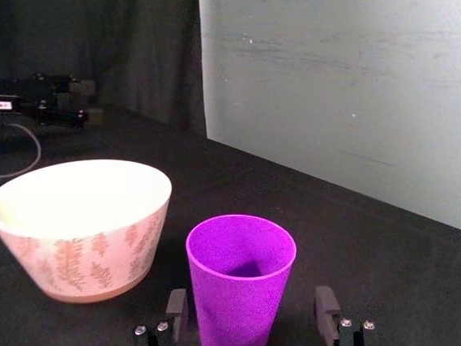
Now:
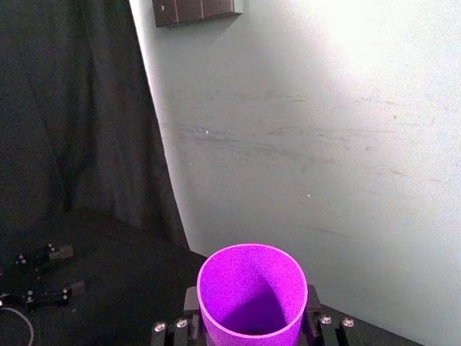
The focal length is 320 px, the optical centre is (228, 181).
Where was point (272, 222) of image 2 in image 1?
[305, 147]
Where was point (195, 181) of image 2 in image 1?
[228, 100]
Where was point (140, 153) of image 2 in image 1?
[176, 58]
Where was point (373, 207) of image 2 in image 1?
[427, 129]
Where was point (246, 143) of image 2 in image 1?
[293, 52]
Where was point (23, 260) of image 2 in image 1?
[41, 77]
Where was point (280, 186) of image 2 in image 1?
[322, 104]
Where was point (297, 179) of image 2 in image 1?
[344, 95]
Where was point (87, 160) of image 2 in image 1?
[121, 54]
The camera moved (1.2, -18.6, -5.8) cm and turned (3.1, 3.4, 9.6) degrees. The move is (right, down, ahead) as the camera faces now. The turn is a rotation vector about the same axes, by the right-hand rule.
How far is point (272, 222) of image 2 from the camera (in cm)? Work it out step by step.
Same point in image 1: (305, 147)
Lens distortion: small
Without the rotation = (305, 147) rotated by (-3.1, -3.4, -9.6) degrees = (280, 154)
Parallax in y = 154 - 222 = -68 px
Pixels from centre = 154 - 181 = -27 px
Depth = (focal length × move down - pixels from centre × move ahead) / parallax = (320 × (-18.6) - (-27) × (-5.8)) / (-68) = (-5952 - 156.6) / (-68) = -6108.6 / (-68) = 89.8 cm
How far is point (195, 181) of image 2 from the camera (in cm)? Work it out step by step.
Same point in image 1: (228, 100)
Lens distortion: small
Without the rotation = (228, 100) rotated by (-3.1, -3.4, -9.6) degrees = (197, 121)
Parallax in y = 121 - 181 = -60 px
Pixels from centre = 121 - 181 = -60 px
Depth = (focal length × move down - pixels from centre × move ahead) / parallax = (320 × (-18.6) - (-60) × (-5.8)) / (-60) = (-5952 - 348) / (-60) = -6300 / (-60) = 105.0 cm
